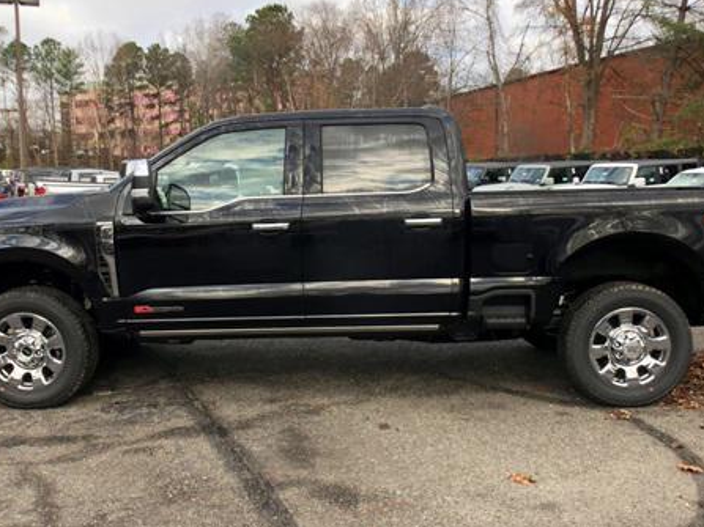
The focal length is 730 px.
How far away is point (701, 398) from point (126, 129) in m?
70.9

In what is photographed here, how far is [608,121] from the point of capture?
44.0 metres

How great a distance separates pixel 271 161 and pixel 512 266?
1.80 m

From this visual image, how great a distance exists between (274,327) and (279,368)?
1120 mm

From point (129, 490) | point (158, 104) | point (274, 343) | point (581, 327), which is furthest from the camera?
point (158, 104)

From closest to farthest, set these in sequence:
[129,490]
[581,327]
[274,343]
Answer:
1. [129,490]
2. [581,327]
3. [274,343]

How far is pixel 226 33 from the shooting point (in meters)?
57.3

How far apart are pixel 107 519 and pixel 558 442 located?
2.57m

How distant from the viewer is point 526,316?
4.97 m

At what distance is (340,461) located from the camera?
4.15 metres

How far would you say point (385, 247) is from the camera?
491 centimetres

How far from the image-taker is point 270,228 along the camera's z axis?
16.0ft

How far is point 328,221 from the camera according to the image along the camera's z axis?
4901 millimetres

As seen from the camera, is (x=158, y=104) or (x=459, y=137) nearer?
(x=459, y=137)

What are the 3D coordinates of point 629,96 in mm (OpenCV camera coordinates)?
(14873, -8956, 38938)

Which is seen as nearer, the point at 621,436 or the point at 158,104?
the point at 621,436

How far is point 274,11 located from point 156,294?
177 feet

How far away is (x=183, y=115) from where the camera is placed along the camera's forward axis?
6722cm

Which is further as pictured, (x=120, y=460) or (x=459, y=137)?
(x=459, y=137)

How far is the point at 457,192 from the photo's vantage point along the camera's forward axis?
495 cm

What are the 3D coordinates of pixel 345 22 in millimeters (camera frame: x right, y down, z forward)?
(-398, -15417, 46667)

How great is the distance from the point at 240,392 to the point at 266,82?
1993 inches

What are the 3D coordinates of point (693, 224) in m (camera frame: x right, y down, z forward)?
(2.28, -0.26, 4.84)
